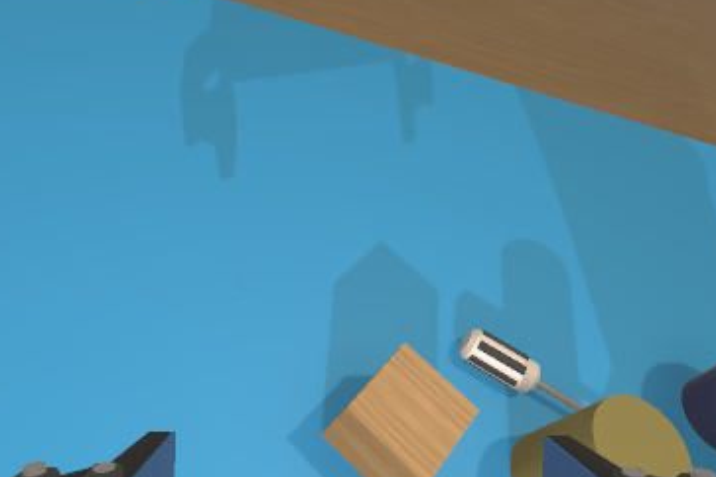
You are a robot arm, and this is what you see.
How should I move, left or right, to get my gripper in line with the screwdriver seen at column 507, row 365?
Right.
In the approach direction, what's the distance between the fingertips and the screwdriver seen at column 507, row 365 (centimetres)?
14.4 centimetres.
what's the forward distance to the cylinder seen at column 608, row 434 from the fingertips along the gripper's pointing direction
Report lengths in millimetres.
80 millimetres.
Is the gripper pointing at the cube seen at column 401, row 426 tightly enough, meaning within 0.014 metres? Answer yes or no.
No.
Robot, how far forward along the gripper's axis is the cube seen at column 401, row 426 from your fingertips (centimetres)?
8.1 centimetres.
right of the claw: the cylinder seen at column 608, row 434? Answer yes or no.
Yes.
